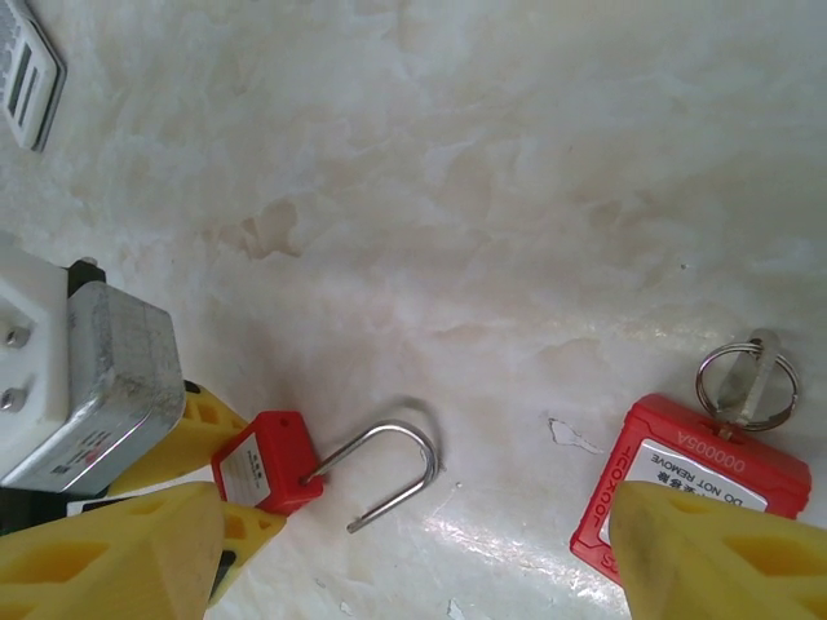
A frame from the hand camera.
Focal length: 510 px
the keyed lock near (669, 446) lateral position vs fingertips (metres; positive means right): 0.06
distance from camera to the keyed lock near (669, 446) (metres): 0.12
